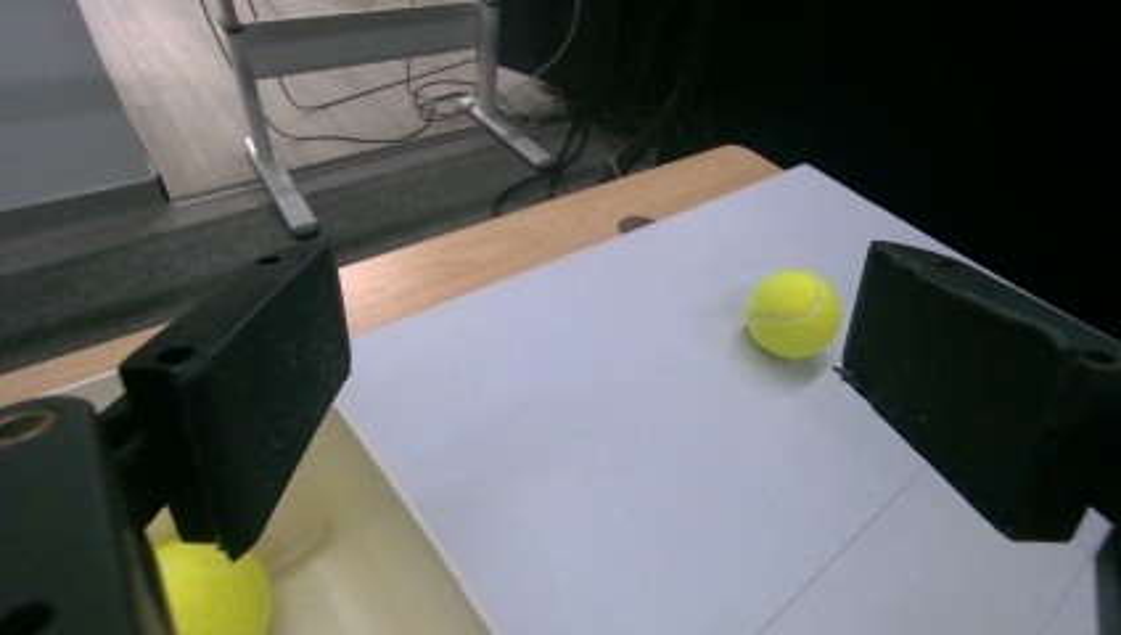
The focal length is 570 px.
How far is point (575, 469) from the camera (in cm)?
34.7
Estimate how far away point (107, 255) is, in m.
1.363
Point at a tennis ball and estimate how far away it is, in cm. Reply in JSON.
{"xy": [797, 300], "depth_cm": 40.4}
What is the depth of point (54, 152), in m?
1.314
